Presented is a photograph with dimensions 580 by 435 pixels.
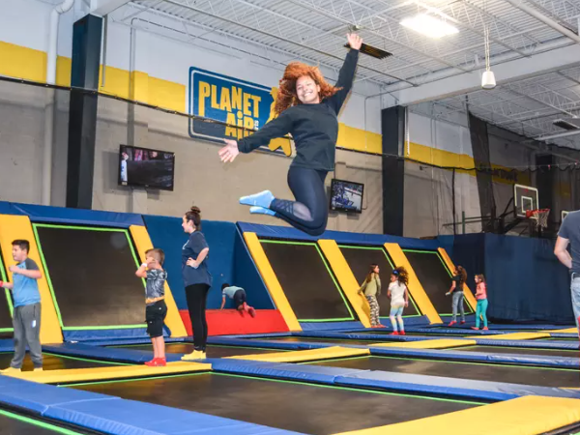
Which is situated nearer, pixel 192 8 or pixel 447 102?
pixel 192 8

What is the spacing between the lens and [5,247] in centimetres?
637

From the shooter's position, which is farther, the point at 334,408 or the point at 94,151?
the point at 94,151

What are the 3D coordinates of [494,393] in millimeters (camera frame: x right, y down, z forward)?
(1051, 908, 3200)

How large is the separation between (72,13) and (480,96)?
9.17m

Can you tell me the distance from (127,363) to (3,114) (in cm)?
458

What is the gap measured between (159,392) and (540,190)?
1111cm

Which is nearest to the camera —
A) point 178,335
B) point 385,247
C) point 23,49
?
point 178,335

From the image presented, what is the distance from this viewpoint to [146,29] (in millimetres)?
9870

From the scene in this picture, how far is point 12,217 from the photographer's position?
6.70m

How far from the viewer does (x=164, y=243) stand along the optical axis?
313 inches

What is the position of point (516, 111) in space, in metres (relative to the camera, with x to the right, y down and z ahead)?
(5.51, -2.57, 15.13)

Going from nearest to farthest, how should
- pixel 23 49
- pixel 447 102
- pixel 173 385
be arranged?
pixel 173 385
pixel 23 49
pixel 447 102

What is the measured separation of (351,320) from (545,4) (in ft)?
19.1

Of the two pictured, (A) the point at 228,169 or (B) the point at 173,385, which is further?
(A) the point at 228,169

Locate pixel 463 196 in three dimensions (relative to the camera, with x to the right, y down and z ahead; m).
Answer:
(3.28, -0.39, 11.77)

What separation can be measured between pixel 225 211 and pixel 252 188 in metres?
0.56

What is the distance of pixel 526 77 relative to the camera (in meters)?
11.6

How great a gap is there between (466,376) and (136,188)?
6061 millimetres

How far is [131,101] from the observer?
26.9ft

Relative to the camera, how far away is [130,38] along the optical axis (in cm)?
968

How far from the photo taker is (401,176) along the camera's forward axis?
11.1 meters

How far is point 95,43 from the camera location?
875 cm
